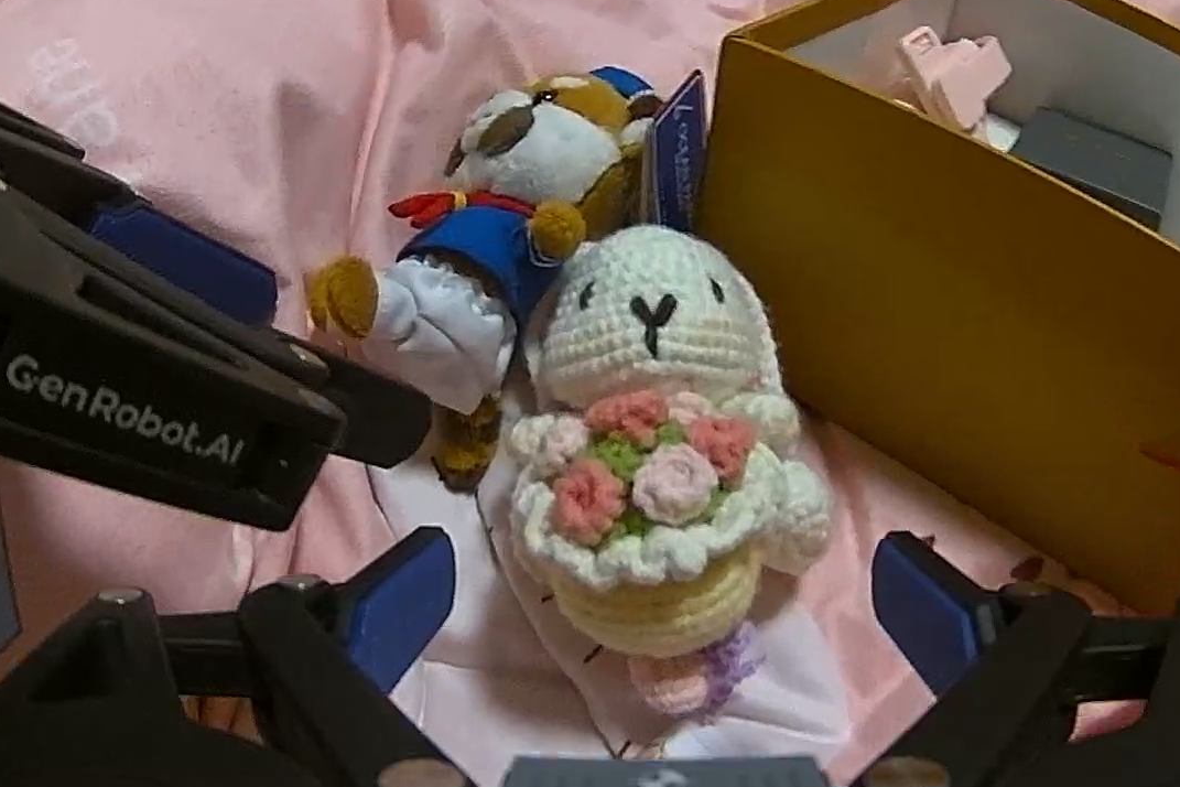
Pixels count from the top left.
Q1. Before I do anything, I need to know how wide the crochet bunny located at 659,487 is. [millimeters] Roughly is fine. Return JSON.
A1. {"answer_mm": 74}

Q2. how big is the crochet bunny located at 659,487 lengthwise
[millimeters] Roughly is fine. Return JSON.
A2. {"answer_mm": 126}

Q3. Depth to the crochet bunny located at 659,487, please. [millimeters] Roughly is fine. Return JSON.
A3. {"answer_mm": 172}

